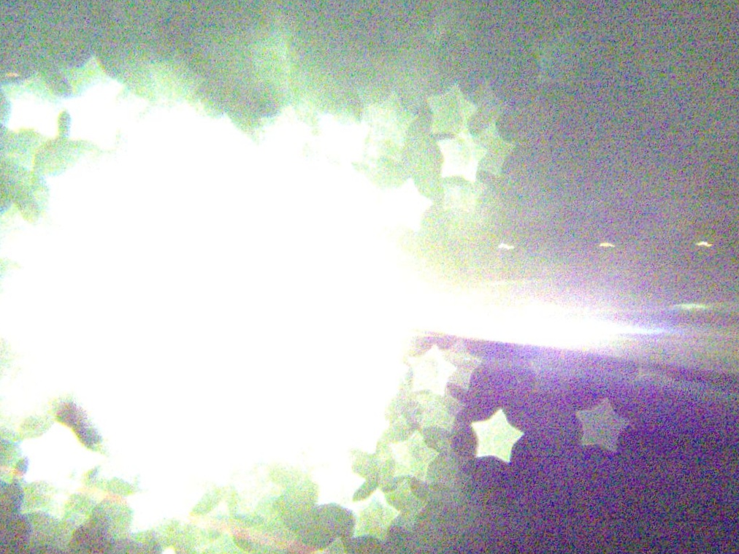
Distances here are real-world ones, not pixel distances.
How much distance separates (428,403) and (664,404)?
3.09m

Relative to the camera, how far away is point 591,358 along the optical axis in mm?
10976

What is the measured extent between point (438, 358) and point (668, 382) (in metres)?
6.73

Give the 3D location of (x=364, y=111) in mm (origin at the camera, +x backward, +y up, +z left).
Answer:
(-1780, 388, 8)

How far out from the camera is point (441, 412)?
8875mm

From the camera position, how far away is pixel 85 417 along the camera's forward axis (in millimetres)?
9982

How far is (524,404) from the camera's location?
9.33m

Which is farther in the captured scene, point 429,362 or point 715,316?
point 715,316

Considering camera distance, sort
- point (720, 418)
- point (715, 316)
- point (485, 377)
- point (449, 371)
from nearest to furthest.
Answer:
point (720, 418) < point (485, 377) < point (449, 371) < point (715, 316)

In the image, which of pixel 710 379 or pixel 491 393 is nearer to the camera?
pixel 710 379

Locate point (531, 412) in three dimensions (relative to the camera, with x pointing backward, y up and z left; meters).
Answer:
(-8.54, -1.57, -1.94)

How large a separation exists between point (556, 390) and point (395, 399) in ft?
8.59

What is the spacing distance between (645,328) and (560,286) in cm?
3196

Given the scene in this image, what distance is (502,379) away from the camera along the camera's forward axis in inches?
498

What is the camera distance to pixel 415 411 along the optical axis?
9.12 meters

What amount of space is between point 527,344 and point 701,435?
5.69 m

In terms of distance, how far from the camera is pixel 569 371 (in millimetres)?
11565

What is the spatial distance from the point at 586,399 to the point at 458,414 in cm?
267

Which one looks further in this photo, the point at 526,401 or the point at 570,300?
the point at 570,300

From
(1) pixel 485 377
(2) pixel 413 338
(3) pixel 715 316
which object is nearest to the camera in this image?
(1) pixel 485 377

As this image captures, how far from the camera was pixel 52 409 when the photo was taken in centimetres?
1052

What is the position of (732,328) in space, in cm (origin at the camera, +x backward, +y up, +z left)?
(-2921, -206, -1492)

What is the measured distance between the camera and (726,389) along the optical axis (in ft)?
26.9
